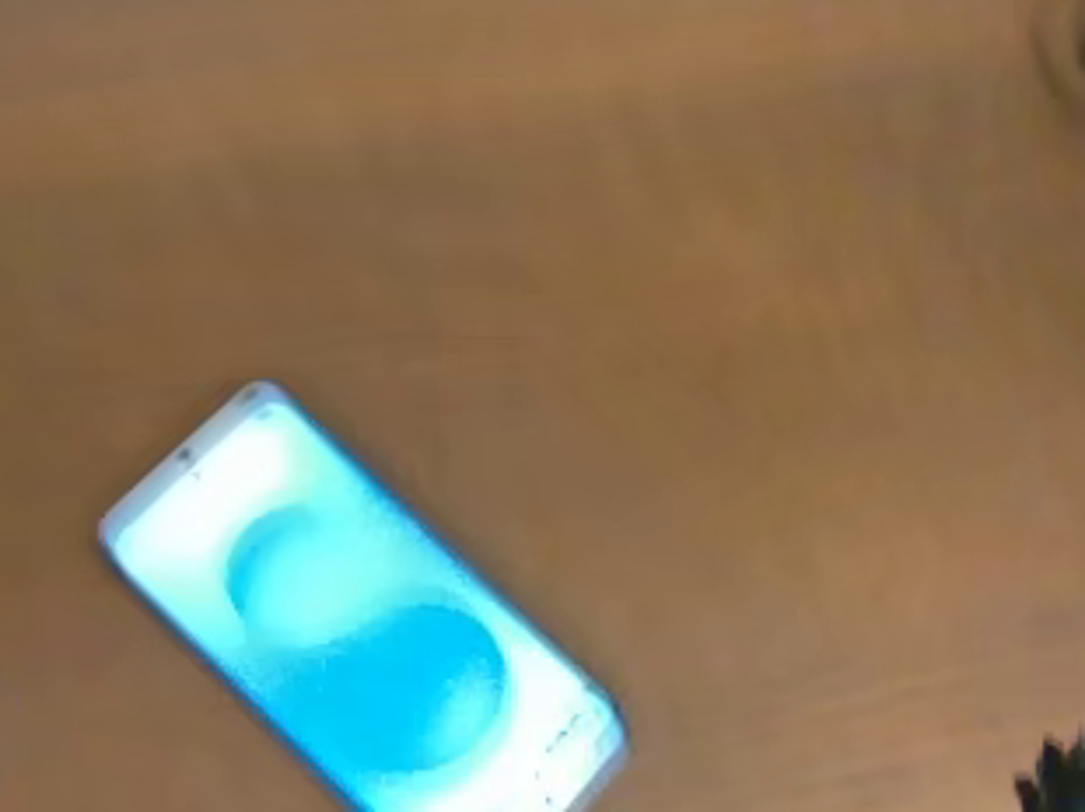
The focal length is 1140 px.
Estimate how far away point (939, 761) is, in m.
0.365
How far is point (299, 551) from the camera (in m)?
0.364
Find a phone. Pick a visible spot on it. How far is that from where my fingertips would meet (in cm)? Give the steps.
Where the fingertips would meet: at (516, 796), depth ≈ 9.5 cm
Phone: at (379, 656), depth ≈ 35.4 cm
Forward = object depth - fingertip depth = 35.4 - 9.5 = 25.9 cm
Right of the fingertips ≈ -4.5 cm
Down from the fingertips ≈ 4.8 cm
Straight-line distance = √(forward² + right² + down²) = √(25.9² + (-4.5)² + 4.8²) = 26.7 cm
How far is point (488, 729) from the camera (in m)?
0.350
